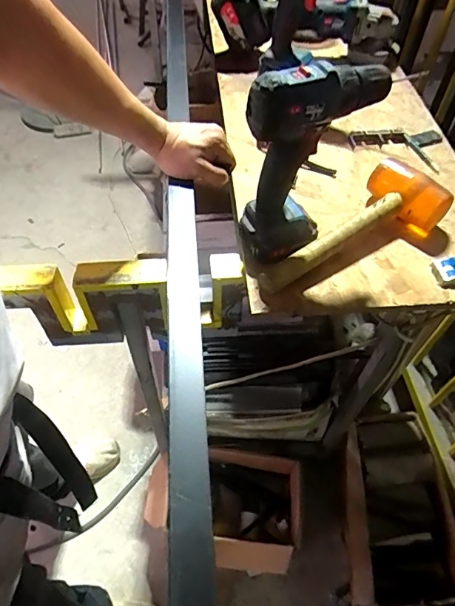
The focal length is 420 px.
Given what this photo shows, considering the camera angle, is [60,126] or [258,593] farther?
[60,126]

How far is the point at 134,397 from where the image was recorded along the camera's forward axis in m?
1.464

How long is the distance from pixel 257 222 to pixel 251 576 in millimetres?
1025

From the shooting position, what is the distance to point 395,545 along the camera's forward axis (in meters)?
1.070

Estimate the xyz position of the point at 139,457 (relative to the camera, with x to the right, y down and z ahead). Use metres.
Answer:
(-0.285, 0.499, 1.325)

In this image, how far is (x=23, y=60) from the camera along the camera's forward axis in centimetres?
40.6

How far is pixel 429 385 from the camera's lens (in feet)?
4.135

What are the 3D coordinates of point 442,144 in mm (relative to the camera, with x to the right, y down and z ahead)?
(361, -265, 749)

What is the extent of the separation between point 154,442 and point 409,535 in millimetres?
782

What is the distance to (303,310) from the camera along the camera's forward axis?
1.713 feet

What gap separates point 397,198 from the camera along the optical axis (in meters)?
0.591

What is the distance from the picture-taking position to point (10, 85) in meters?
0.424

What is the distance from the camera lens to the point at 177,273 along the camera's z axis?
502 mm

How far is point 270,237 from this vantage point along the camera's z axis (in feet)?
1.765

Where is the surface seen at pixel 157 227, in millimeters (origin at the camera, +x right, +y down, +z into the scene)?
(-332, -352, 2043)

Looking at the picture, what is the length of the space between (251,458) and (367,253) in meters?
0.702

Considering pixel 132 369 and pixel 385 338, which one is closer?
pixel 385 338

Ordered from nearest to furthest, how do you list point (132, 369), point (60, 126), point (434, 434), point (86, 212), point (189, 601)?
point (189, 601), point (434, 434), point (132, 369), point (86, 212), point (60, 126)

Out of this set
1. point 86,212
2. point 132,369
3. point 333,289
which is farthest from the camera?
point 86,212

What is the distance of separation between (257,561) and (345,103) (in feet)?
3.218

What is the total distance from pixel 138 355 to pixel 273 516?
2.111 ft

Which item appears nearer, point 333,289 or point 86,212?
point 333,289

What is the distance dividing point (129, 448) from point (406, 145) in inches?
45.24
